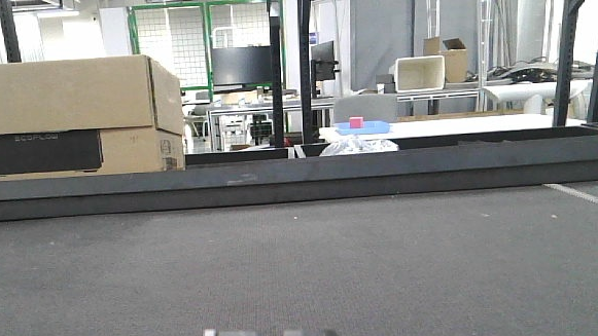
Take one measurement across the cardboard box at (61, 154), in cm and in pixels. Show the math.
Physical span ≈ 8.4 cm
Edge pixels: (60, 132), (63, 176)
Span in the image = sqrt((63 - 60)^2 + (176 - 132)^2) = 44 px
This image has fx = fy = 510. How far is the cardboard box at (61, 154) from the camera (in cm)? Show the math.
Depth = focal length * physical span / span in the image = 510 * 8.4 / 44 = 97.4 cm
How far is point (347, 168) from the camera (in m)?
0.940
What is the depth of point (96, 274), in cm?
67.9
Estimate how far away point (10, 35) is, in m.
1.744
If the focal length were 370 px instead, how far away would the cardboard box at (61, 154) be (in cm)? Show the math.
Depth = focal length * physical span / span in the image = 370 * 8.4 / 44 = 70.6 cm
